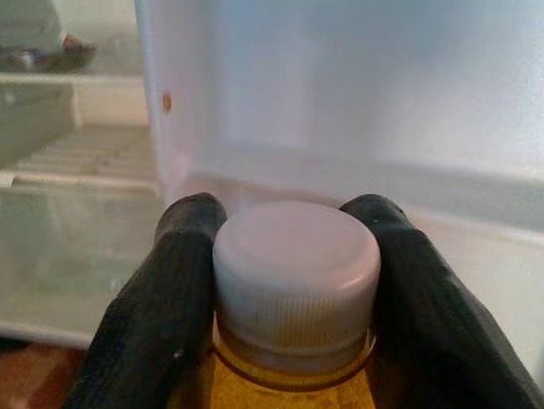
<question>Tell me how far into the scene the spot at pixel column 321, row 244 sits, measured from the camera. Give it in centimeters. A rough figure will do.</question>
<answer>~7 cm.</answer>
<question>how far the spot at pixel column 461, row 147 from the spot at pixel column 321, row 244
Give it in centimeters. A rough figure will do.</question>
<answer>~24 cm.</answer>
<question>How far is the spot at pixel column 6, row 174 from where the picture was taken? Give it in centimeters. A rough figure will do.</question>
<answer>~60 cm.</answer>
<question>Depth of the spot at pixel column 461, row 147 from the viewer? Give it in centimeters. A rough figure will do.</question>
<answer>~27 cm.</answer>
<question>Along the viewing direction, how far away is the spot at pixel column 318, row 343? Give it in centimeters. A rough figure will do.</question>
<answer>~7 cm.</answer>
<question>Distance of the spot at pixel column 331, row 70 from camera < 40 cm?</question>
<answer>Yes.</answer>
